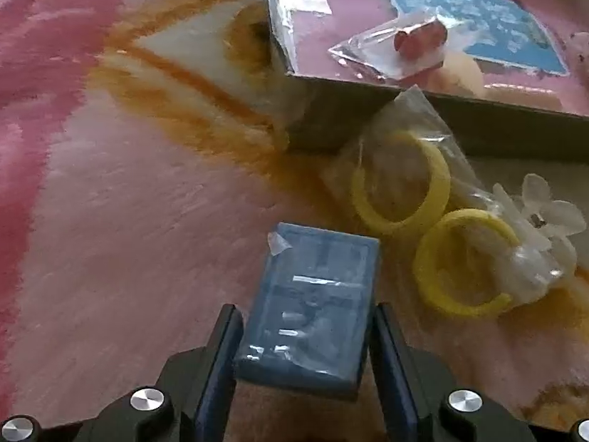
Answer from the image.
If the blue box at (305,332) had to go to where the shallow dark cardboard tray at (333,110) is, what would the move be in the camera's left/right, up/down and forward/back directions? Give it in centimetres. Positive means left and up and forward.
-1.1, 6.6, 6.0

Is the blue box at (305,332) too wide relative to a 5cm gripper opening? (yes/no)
no

